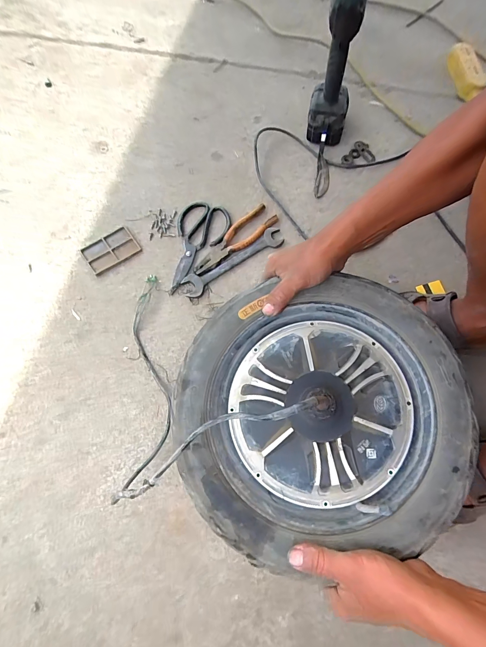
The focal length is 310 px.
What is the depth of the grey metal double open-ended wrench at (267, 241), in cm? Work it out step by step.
Edges: (182, 293), (280, 231)
Actual size parallel to the image plane: about 23.0 cm
Size in the image = sqrt((280 - 182)^2 + (293 - 231)^2) = 116 px
Depth = focal length * actual size / size in the image = 310 * 23.0 / 116 = 61.5 cm
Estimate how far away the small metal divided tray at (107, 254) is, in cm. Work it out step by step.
Edges: (87, 263), (134, 236)
Actual size parallel to the image plane: about 10.7 cm
Size in the image = sqrt((134 - 87)^2 + (263 - 236)^2) = 54 px
Depth = focal length * actual size / size in the image = 310 * 10.7 / 54 = 61.4 cm
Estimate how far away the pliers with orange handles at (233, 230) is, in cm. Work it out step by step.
Edges: (194, 271), (266, 208)
Actual size parallel to the image plane: about 18.9 cm
Size in the image = sqrt((266 - 194)^2 + (271 - 208)^2) = 96 px
Depth = focal length * actual size / size in the image = 310 * 18.9 / 96 = 61.0 cm
